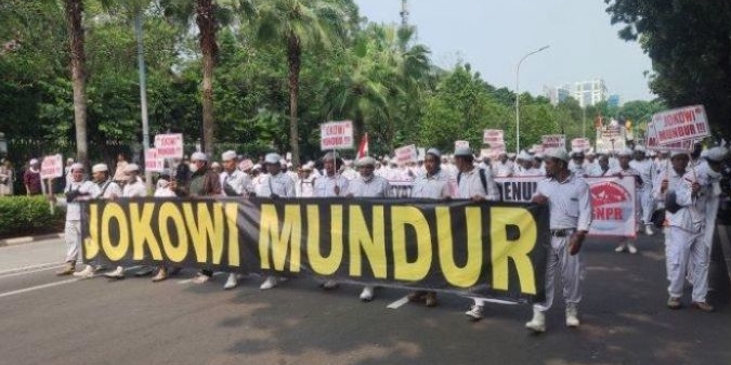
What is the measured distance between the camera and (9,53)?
78.4 feet

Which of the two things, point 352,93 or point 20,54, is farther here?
point 352,93

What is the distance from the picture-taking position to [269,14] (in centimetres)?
2165

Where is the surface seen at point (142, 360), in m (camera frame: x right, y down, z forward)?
(-1.93, 1.54, 5.30)

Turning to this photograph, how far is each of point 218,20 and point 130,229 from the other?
1202 centimetres

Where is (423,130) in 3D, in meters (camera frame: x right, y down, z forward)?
(3.97, -3.53, 41.67)

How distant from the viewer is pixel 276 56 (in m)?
35.1

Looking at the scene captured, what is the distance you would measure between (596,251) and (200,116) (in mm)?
26432

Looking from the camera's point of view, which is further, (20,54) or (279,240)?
(20,54)

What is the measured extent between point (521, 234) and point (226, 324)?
313 centimetres

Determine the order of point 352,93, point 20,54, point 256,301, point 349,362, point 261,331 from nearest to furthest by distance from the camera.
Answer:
point 349,362
point 261,331
point 256,301
point 20,54
point 352,93

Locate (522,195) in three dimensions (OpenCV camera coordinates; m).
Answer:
(3.09, 0.25, 12.08)

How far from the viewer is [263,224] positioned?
7.69 metres

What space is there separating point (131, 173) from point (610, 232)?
766 cm

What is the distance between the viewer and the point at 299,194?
46.1 feet

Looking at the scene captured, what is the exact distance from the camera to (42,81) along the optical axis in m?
25.1

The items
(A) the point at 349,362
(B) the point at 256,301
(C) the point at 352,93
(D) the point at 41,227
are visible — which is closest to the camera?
(A) the point at 349,362

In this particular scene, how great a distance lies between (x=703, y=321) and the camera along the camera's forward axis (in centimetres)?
609

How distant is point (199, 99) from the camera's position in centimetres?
3189

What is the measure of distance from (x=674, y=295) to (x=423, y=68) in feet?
97.6

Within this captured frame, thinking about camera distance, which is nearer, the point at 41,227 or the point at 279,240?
the point at 279,240

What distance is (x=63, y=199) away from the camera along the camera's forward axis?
56.8 ft

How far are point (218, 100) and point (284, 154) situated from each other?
6209mm
